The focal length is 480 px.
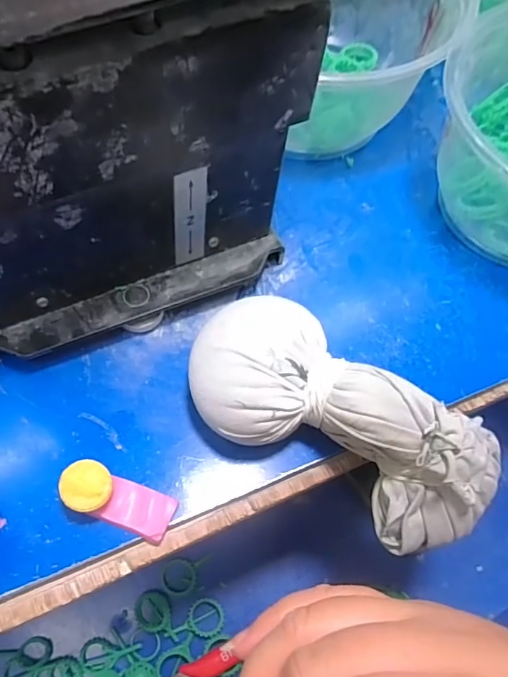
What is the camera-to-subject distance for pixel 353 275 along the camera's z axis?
271 mm

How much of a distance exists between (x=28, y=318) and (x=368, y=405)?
15.7cm

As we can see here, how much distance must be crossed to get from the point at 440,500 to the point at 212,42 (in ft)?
0.60

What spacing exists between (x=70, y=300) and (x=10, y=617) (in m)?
0.14

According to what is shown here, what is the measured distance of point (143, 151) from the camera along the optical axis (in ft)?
0.59

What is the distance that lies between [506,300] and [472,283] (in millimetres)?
18

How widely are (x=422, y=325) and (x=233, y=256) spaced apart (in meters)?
0.10

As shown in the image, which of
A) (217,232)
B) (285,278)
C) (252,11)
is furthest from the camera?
(285,278)

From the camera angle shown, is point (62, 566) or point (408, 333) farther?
point (408, 333)

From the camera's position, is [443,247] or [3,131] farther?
[443,247]

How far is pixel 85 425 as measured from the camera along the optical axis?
8.39 inches

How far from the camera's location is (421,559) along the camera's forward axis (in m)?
0.33

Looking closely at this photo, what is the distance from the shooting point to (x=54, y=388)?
22.2 cm

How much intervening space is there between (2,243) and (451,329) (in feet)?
0.68

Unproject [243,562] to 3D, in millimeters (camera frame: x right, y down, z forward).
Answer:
(-8, 156, 310)

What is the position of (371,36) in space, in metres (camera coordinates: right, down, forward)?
(0.065, -0.173, 0.347)

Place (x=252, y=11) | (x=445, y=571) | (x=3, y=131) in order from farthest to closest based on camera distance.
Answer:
(x=445, y=571), (x=252, y=11), (x=3, y=131)

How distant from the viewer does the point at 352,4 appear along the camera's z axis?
0.34 meters

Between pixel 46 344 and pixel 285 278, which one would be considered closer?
pixel 46 344

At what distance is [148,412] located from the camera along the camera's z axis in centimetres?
22.0

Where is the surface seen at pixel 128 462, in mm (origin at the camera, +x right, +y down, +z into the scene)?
(-58, 57, 206)

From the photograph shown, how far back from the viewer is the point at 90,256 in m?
0.21

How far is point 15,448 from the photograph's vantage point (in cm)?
20.3
